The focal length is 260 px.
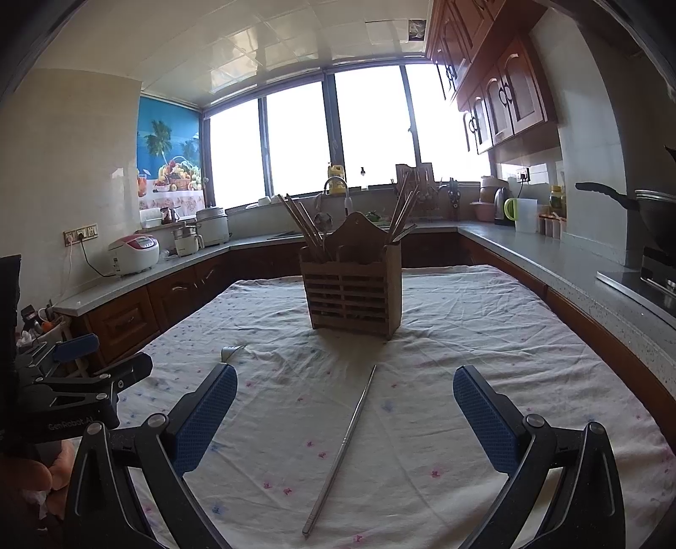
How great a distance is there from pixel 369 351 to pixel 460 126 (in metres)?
2.03

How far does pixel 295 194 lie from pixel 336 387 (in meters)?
2.15

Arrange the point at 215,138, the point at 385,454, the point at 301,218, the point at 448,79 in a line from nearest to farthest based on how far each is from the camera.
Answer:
the point at 385,454 < the point at 301,218 < the point at 448,79 < the point at 215,138

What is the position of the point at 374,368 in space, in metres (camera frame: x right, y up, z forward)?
(0.038, -0.098, 0.312)

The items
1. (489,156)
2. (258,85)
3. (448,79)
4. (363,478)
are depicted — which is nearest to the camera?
(363,478)

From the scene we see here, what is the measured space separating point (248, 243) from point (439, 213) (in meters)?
1.28

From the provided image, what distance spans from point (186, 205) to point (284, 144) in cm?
105.3

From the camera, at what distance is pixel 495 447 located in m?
0.07

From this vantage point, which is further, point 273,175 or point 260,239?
point 273,175

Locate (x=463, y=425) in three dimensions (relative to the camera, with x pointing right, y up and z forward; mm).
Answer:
(112, -127, 201)

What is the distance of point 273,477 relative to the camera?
17.0cm

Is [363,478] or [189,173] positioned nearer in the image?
[363,478]

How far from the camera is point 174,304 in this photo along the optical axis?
1138 mm

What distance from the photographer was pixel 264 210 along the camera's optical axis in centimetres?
207.6

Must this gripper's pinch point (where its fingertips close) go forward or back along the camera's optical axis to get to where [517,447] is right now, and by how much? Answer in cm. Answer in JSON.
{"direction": "back", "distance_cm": 7.4}

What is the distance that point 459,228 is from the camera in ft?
4.08

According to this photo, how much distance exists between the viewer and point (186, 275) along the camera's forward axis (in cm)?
124.0

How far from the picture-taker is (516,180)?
54.97 inches

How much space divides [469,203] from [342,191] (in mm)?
944

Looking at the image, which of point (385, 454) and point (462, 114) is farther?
point (462, 114)

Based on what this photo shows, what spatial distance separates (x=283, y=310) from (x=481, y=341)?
383 millimetres

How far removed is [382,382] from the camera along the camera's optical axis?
0.934 feet

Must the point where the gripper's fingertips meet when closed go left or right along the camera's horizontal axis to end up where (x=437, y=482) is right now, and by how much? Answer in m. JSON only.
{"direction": "right", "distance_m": 0.071}

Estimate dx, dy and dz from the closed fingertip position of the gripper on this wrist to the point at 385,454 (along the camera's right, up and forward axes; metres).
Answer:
(0.034, -0.103, 0.059)

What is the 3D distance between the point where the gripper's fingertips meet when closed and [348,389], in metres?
0.17

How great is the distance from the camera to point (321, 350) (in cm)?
36.9

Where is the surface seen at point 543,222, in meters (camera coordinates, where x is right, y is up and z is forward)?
(0.875, 0.294, 0.863)
